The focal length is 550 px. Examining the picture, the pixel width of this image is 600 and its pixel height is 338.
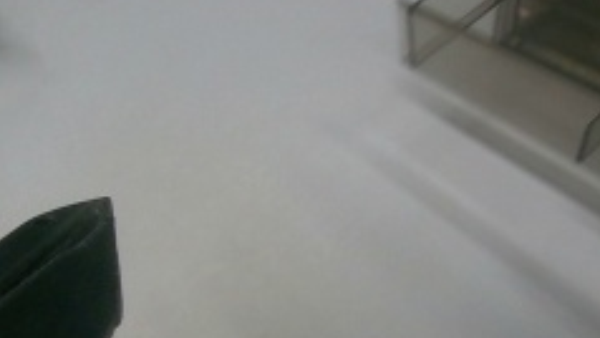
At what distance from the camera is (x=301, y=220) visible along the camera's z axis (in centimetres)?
21.5

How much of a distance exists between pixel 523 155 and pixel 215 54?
0.549ft

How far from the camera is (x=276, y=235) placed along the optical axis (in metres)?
0.21

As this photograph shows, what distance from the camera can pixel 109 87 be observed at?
0.29 m

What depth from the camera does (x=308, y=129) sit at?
0.814ft

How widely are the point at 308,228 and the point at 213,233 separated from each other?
0.125 ft

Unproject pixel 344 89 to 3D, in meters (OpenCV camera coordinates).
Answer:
(0.021, -0.038, 0.263)

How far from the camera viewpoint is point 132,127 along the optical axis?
26.9 cm

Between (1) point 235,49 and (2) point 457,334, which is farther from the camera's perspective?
(1) point 235,49

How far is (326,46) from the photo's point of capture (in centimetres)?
28.7

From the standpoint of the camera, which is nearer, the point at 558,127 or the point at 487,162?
the point at 558,127

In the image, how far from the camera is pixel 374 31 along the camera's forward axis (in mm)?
290

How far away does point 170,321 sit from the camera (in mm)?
194

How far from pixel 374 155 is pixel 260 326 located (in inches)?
3.43

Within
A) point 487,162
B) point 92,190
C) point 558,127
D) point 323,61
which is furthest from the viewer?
point 323,61

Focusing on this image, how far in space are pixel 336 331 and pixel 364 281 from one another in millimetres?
21

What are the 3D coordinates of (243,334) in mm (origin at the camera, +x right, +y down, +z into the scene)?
(-19, 57, 187)

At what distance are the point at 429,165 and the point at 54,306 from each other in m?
0.18

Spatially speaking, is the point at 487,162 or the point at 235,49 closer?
the point at 487,162

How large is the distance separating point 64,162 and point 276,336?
0.14m

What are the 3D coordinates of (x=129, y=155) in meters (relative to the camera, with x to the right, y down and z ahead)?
(-0.078, -0.006, 0.256)

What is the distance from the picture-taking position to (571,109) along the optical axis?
0.16 meters

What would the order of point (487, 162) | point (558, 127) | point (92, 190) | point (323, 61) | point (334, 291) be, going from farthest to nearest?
1. point (323, 61)
2. point (92, 190)
3. point (487, 162)
4. point (334, 291)
5. point (558, 127)
